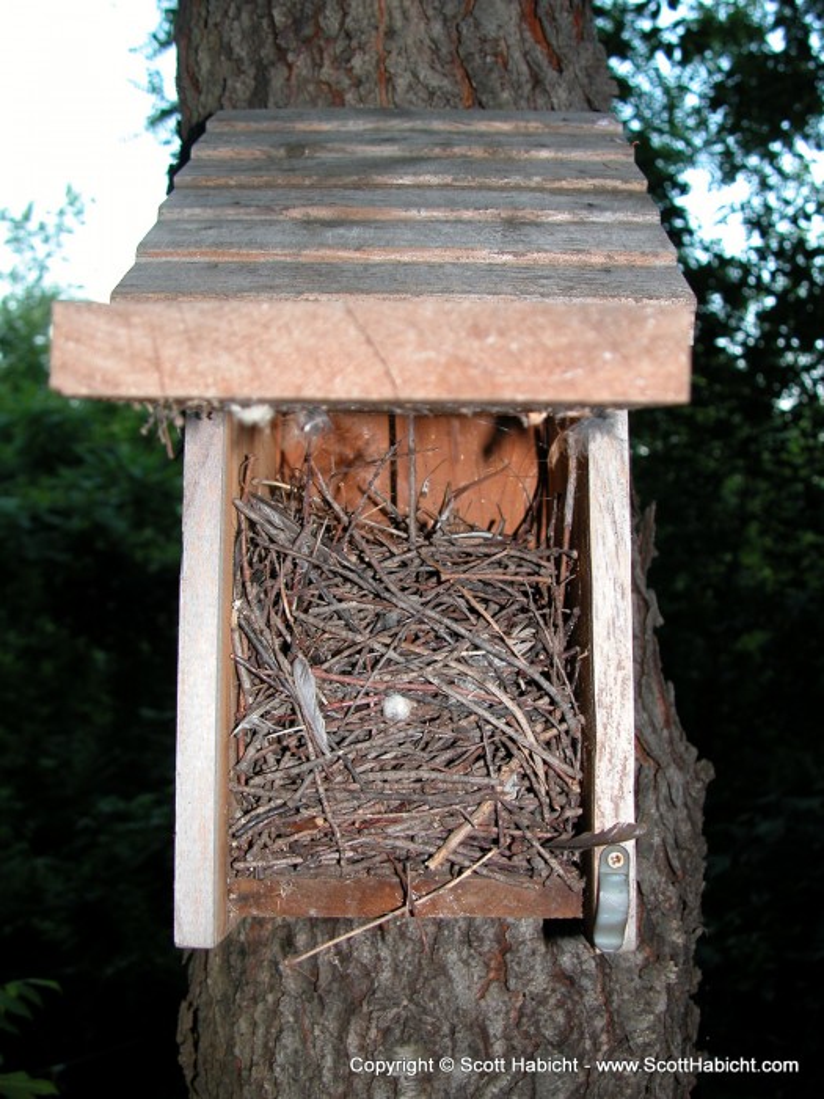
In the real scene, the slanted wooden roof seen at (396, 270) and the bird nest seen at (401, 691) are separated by 0.171 meters, point to point.
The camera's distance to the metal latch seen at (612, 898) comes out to 0.614 meters.
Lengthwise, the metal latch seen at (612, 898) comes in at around 0.039 meters.
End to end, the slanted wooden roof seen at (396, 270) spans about 0.217 meters.
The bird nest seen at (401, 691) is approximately 0.146 meters in width.
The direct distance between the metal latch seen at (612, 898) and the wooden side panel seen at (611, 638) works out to 0.096 meters.
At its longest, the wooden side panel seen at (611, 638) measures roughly 0.200 meters.
